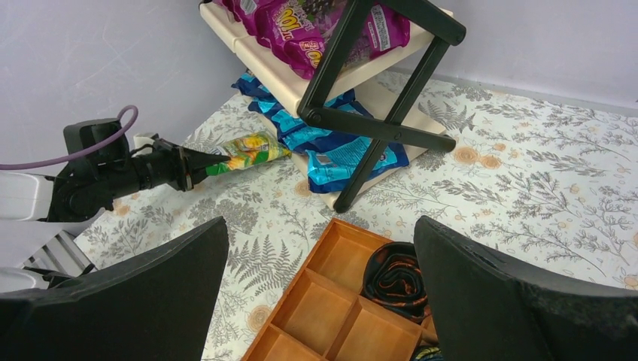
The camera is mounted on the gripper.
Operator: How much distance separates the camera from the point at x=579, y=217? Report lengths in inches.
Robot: 17.6 in.
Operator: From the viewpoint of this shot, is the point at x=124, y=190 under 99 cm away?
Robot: Yes.
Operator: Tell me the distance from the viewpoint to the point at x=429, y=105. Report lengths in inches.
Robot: 25.8 in.
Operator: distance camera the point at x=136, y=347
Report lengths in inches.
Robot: 3.0 in.
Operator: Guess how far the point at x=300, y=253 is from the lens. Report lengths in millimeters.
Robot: 520 mm.
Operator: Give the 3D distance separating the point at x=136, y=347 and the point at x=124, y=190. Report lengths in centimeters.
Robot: 49.0 cm.
